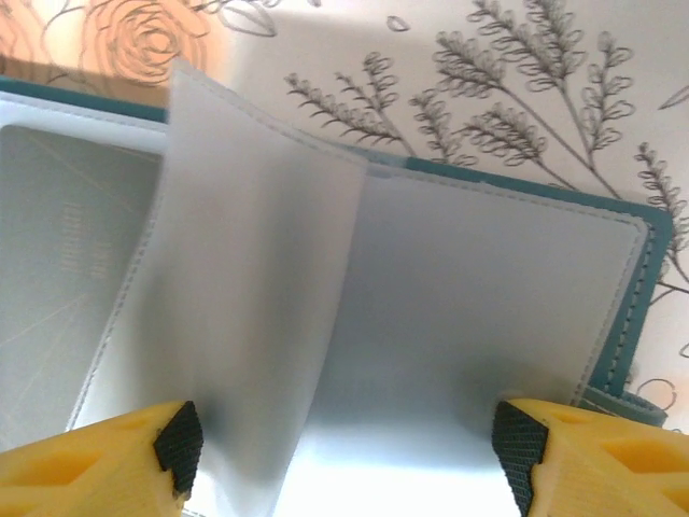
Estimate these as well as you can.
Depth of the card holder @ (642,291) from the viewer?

about 9.1 cm

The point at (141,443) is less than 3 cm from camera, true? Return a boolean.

false

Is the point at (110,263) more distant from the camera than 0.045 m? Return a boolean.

true

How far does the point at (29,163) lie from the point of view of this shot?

about 9.2 cm

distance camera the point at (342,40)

about 8.6 cm

